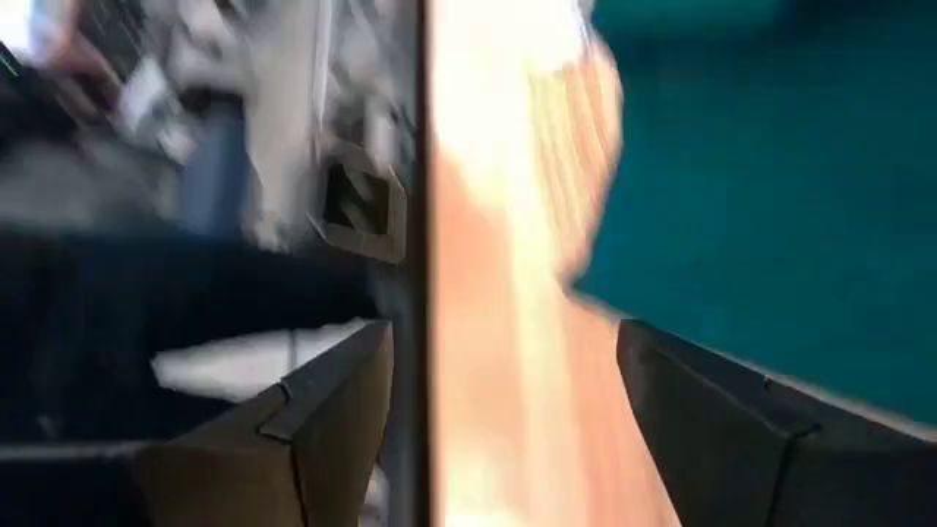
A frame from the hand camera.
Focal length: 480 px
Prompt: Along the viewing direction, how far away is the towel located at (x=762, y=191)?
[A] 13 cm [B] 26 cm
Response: A

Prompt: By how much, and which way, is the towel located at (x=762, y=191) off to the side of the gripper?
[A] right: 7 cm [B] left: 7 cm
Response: A

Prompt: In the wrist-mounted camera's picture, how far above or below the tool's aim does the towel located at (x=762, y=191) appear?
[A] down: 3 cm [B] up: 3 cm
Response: B

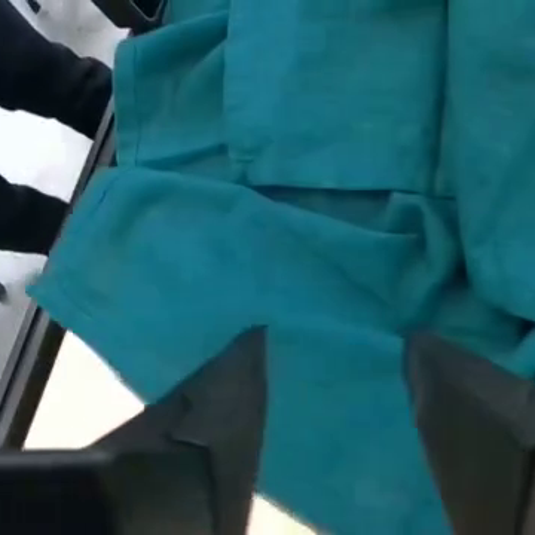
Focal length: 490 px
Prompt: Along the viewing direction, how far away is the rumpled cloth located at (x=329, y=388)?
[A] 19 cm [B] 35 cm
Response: A

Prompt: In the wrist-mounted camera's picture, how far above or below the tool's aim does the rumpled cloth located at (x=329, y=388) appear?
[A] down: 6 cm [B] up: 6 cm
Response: A

